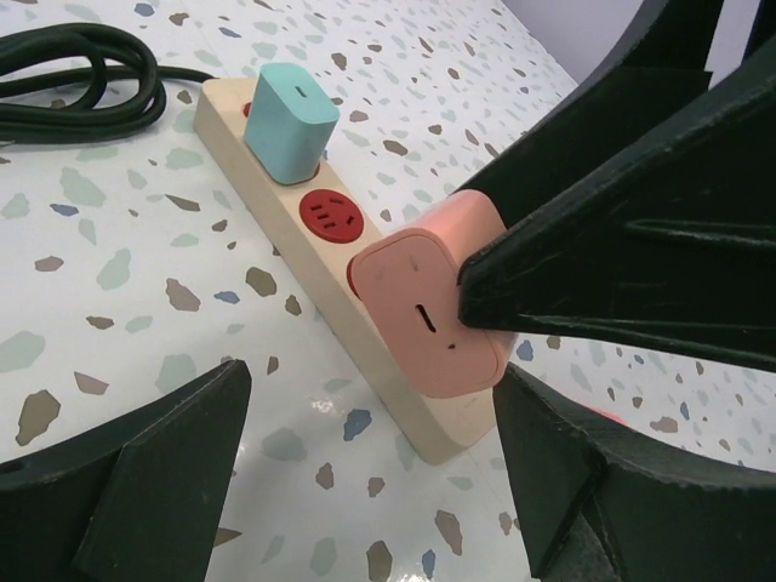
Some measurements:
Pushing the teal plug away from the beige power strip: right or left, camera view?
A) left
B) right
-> A
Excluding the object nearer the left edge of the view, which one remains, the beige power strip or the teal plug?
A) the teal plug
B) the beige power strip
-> B
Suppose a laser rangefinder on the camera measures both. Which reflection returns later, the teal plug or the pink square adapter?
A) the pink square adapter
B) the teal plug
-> B
